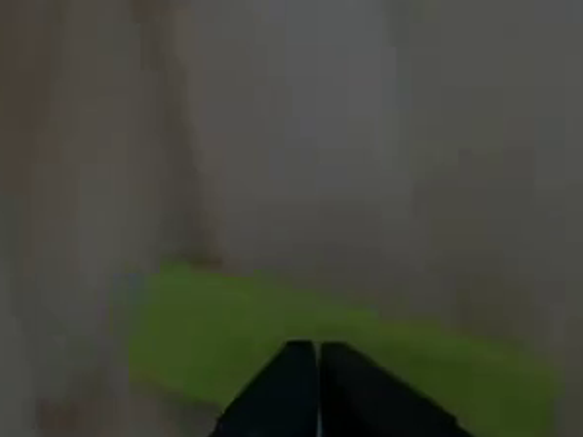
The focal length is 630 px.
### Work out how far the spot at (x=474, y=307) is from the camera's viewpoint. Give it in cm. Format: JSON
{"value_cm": 11.9}

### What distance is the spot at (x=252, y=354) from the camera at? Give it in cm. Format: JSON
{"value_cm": 11.4}

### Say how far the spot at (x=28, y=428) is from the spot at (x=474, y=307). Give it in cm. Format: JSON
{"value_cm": 9.8}

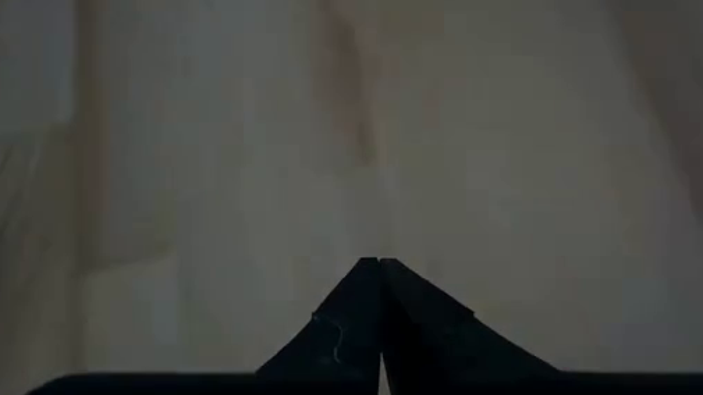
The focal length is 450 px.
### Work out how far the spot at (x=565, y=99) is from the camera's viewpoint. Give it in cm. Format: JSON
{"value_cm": 18.7}

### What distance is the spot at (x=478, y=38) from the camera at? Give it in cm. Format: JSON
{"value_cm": 20.0}

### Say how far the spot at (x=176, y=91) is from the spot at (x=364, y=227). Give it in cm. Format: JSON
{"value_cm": 11.3}

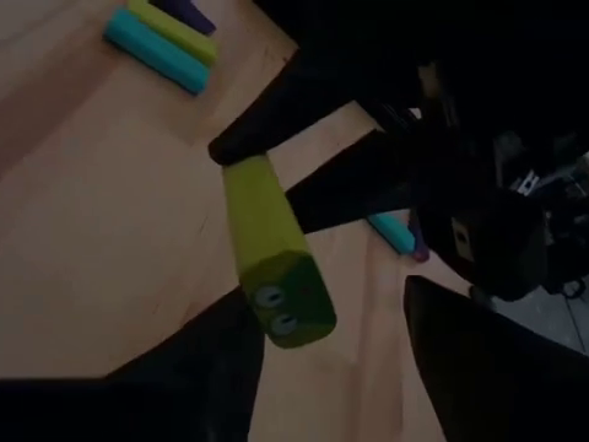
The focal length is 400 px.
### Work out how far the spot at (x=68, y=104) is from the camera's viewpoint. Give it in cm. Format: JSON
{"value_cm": 23.7}

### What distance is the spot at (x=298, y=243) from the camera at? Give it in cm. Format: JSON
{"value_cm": 7.7}

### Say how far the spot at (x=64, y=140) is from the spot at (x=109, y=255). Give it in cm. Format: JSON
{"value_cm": 7.2}

